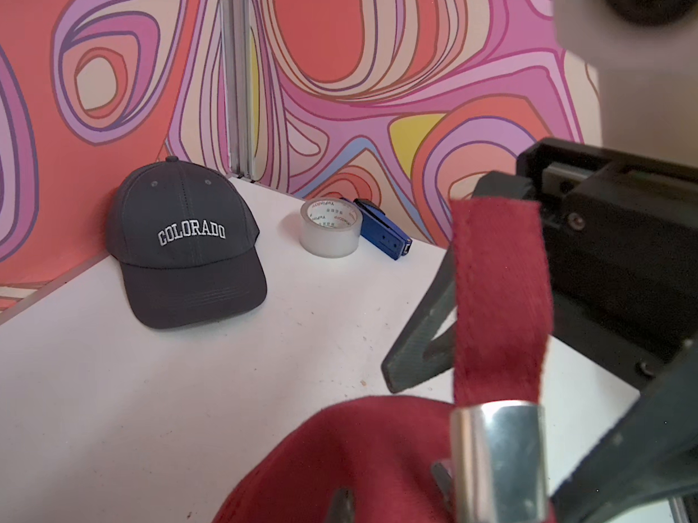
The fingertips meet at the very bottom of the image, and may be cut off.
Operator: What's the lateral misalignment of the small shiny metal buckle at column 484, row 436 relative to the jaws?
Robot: Best guess: 0.026 m to the right.
